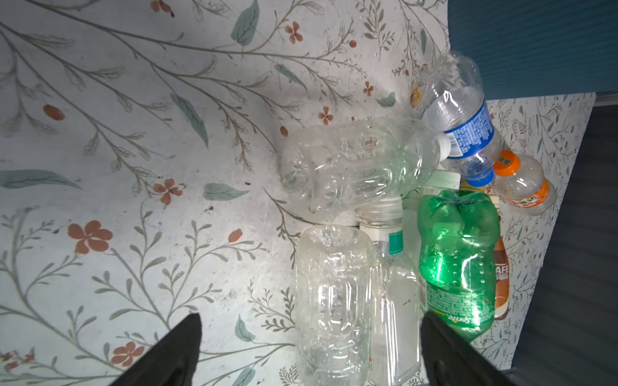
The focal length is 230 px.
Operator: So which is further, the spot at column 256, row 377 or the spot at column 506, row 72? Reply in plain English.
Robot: The spot at column 506, row 72 is the more distant one.
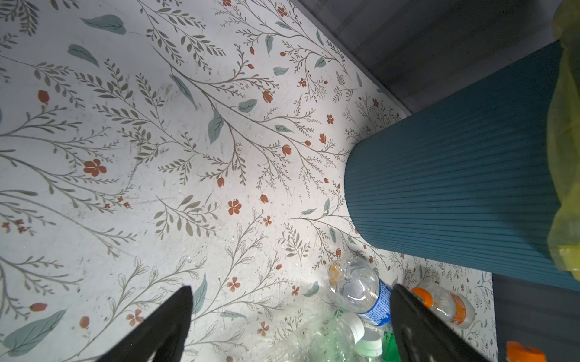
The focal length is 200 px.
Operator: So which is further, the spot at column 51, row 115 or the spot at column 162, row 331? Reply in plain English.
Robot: The spot at column 51, row 115 is the more distant one.
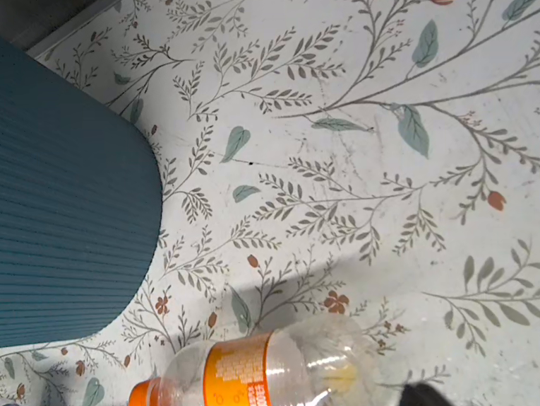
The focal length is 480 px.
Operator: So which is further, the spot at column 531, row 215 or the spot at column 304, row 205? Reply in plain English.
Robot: The spot at column 304, row 205 is the more distant one.
